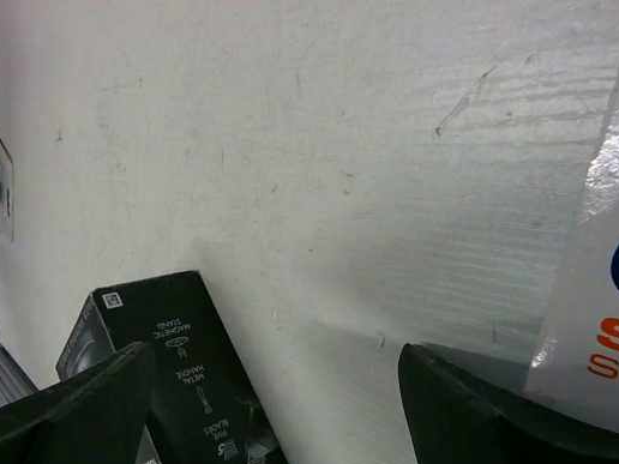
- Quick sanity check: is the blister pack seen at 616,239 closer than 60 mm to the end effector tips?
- No
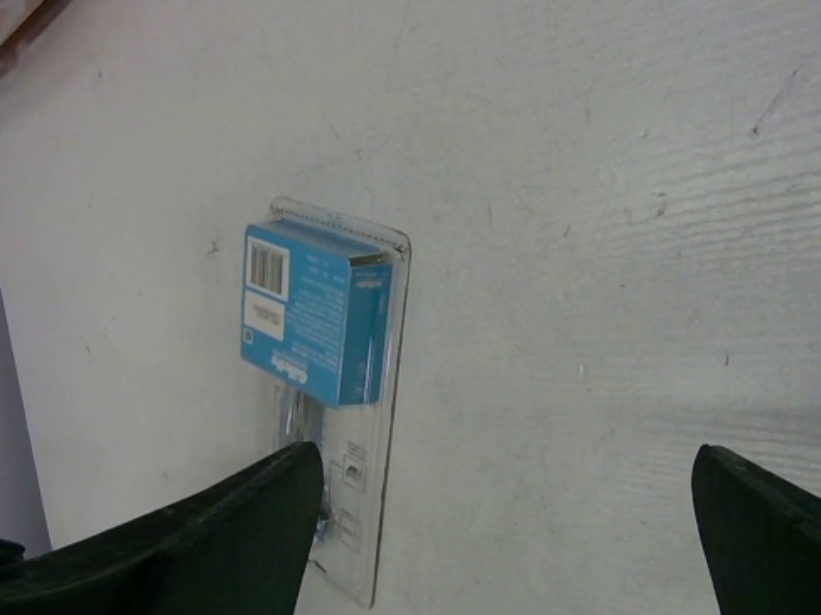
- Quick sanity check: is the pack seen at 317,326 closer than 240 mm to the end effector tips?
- Yes
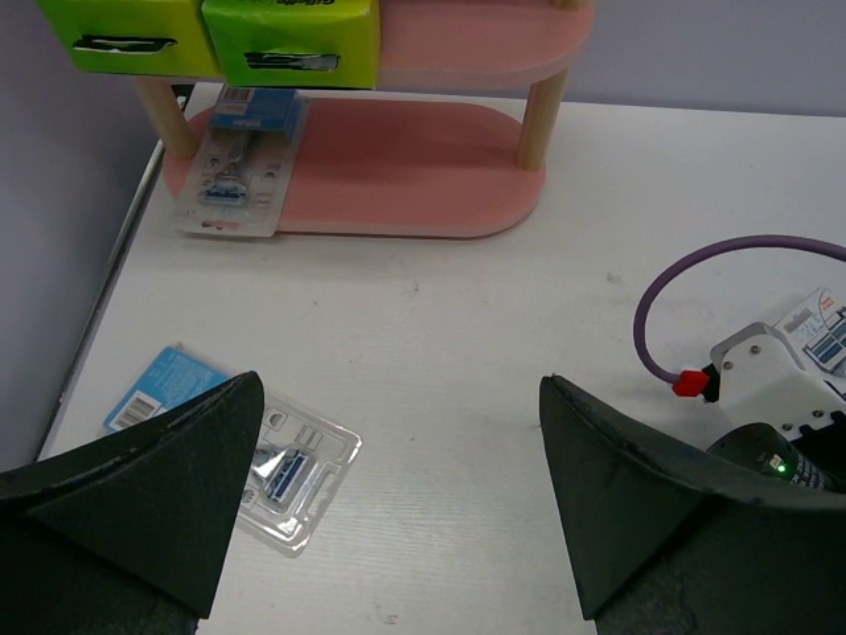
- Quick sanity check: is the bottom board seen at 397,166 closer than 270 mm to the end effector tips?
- No
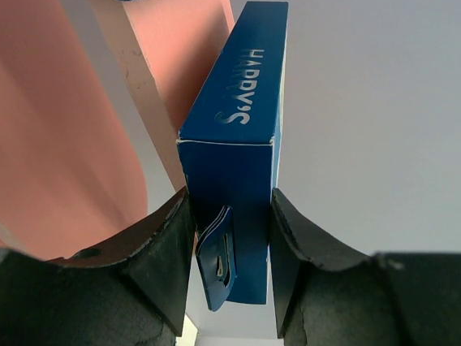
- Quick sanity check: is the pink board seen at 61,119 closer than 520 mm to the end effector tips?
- Yes
